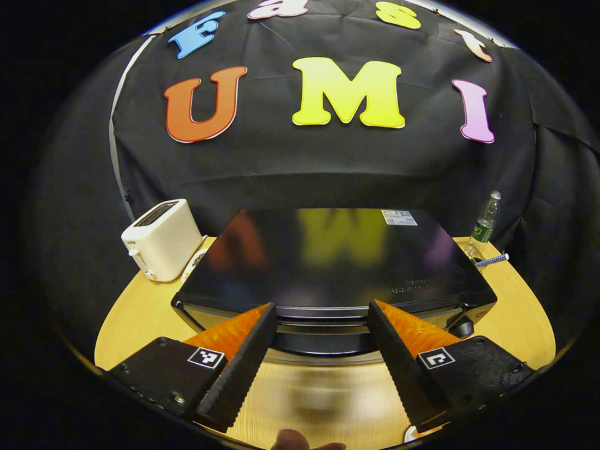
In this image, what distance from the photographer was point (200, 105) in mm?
451

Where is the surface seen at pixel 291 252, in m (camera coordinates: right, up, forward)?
(-0.008, -0.029, 0.189)

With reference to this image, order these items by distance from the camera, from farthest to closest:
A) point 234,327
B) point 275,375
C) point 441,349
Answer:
point 275,375 → point 234,327 → point 441,349

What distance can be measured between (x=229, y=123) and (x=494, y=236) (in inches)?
42.15

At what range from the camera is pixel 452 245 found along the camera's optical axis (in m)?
0.17

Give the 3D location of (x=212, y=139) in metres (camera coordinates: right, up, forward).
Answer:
(-0.268, 0.284, 0.503)

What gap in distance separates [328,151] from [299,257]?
0.41 metres

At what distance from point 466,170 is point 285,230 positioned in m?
0.63

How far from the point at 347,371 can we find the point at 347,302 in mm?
187

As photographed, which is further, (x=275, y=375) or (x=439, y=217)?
(x=439, y=217)

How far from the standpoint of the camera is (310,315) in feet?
0.40

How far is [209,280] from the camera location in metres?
0.16

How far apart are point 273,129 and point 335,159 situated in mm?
195

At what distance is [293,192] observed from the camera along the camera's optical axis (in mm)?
560

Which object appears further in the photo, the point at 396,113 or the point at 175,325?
the point at 396,113

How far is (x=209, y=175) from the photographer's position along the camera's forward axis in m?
0.56

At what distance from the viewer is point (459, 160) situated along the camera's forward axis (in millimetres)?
445

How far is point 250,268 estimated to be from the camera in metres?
0.17

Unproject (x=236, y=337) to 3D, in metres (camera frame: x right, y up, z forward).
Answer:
(-0.038, -0.069, 0.091)

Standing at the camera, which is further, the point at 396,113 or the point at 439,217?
the point at 439,217

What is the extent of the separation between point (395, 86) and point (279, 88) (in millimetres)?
319

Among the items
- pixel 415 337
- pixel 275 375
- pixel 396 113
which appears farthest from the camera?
pixel 396 113

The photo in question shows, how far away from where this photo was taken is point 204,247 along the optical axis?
1.703 ft
